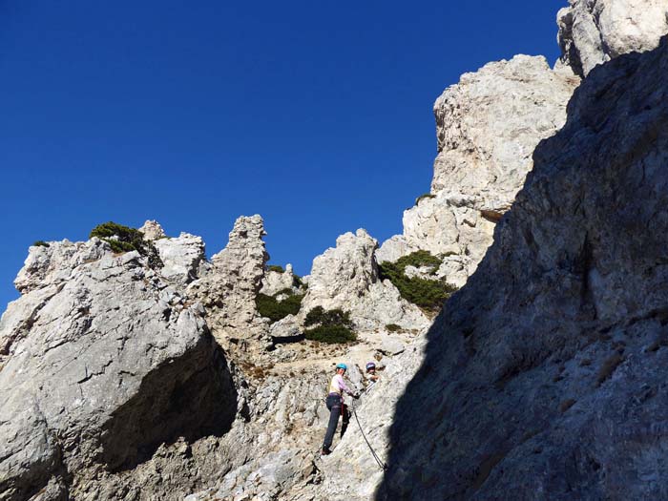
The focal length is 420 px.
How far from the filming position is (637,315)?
7535 mm

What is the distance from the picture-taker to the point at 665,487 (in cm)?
488

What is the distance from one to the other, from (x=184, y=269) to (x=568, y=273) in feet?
141

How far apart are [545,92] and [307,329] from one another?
2410 inches

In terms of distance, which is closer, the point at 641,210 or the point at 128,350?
the point at 641,210

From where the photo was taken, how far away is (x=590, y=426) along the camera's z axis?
6355 mm

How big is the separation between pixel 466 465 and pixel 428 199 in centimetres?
6230

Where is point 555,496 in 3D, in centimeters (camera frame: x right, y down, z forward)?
(315, 349, 599)

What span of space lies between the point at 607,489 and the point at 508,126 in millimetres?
70409

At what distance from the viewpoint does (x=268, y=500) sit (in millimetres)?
11969

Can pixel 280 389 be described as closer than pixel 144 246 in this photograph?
Yes

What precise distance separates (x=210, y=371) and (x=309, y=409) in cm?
449

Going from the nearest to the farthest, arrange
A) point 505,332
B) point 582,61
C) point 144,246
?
point 505,332 < point 144,246 < point 582,61

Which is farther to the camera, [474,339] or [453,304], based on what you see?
[453,304]

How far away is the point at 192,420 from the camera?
52.3 ft

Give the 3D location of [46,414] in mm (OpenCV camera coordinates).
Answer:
(-9121, 5204, 13391)

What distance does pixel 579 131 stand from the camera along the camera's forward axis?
11219 mm

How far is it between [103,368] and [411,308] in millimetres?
25769

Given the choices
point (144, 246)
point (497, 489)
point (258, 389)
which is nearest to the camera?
point (497, 489)

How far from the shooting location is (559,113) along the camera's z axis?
65312 mm

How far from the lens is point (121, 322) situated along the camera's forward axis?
53.4 ft

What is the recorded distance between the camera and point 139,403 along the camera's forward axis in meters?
14.6

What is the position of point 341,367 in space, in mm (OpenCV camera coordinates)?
(269, 4416, 15891)
